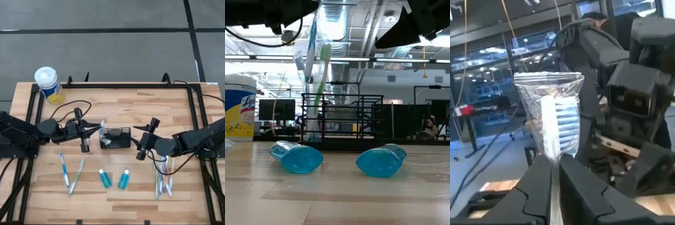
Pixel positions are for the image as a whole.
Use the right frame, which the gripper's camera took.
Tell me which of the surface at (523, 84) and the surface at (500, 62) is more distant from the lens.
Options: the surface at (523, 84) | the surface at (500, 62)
the surface at (500, 62)
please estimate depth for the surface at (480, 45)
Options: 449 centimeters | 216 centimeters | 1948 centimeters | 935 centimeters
449 centimeters
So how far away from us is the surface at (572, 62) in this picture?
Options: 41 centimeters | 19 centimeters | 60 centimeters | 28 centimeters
60 centimeters
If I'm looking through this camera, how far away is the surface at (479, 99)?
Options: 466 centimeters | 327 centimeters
466 centimeters
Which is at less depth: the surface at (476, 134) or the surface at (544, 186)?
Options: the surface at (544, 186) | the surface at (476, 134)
the surface at (544, 186)
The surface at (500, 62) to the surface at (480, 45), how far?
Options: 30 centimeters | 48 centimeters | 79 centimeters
48 centimeters
